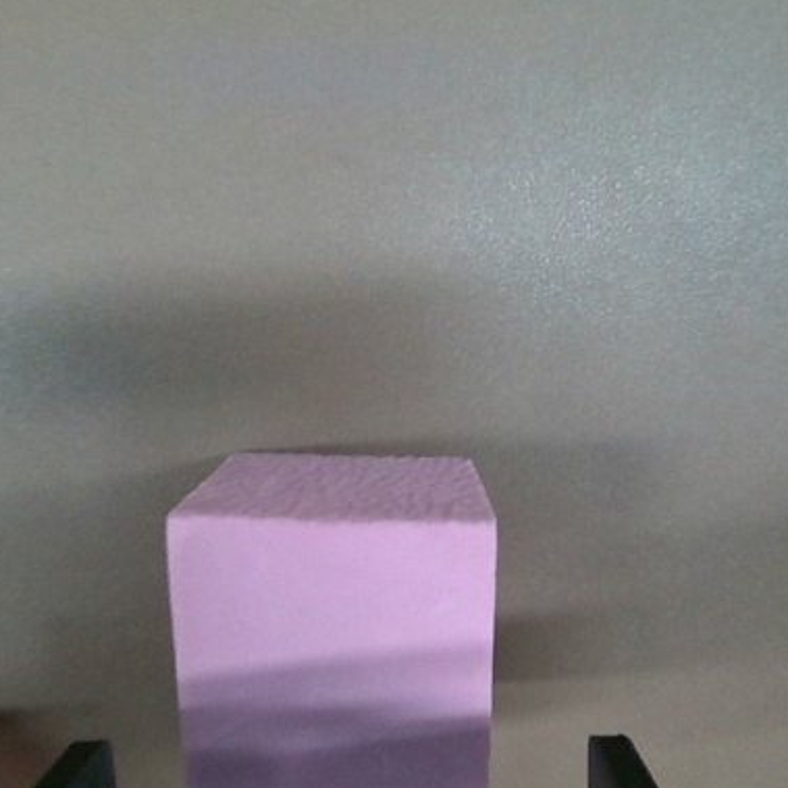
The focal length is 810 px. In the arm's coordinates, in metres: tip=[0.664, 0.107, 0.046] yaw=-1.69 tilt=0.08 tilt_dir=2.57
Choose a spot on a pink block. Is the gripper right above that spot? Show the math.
Pink block: at (333, 658)
Going straight down, the gripper lands at: (352, 747)
Gap right in the picture ≈ -0.002 m
Gap up in the picture ≈ 0.025 m
Picture right, in the arm's axes = (cos(yaw), sin(yaw)) = (cos(-1.69), sin(-1.69)) = (-0.119, -0.993)
Picture up, in the arm's axes = (-sin(yaw), cos(yaw)) = (0.993, -0.119)
Move = gap right · picture right + gap up · picture up = -0.002 · (-0.119, -0.993) + 0.025 · (0.993, -0.119) = (0.025, -0.001) m
Target = tip + move = (0.664, 0.107) + (0.025, -0.001) = (0.689, 0.106) m
Length of the move = √(0.025² + (-0.001)²) = 0.025 m
Lined up (within 0.02 m)? 0.025 ≥ 0.02, so no
